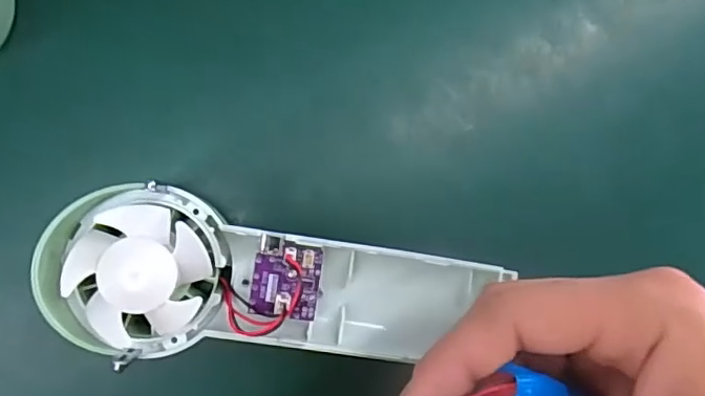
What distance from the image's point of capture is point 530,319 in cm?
16.1

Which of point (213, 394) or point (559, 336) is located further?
point (213, 394)

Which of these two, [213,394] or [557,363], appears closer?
[557,363]

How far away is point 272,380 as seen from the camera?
0.36 m

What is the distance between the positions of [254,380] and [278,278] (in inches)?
5.96

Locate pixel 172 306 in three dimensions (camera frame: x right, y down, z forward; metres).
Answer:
(-0.062, 0.038, 0.205)

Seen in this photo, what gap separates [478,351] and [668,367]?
47 millimetres

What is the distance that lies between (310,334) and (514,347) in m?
0.09

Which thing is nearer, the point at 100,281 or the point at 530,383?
the point at 530,383

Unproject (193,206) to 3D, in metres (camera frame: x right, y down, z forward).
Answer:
(-0.059, 0.003, 0.221)

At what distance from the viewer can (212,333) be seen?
220 millimetres

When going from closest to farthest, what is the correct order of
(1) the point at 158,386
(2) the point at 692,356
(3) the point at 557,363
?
(2) the point at 692,356
(3) the point at 557,363
(1) the point at 158,386

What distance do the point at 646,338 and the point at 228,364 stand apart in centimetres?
25.1

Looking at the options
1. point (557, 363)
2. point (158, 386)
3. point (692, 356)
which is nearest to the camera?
point (692, 356)

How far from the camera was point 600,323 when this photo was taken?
0.510 ft

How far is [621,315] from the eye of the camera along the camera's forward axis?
6.04 inches

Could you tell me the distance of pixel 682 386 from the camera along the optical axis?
0.484 feet

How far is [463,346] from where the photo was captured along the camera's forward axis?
16.2cm

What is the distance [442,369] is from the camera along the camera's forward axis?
163 millimetres

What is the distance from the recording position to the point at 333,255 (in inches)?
9.28

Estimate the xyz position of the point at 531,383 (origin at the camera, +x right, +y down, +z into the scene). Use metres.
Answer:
(0.049, 0.051, 0.163)
